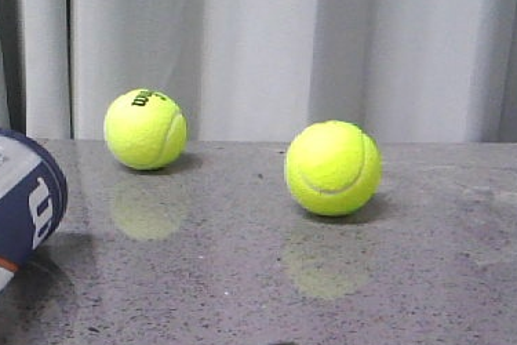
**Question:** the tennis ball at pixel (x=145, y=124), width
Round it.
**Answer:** Around 7 cm across.

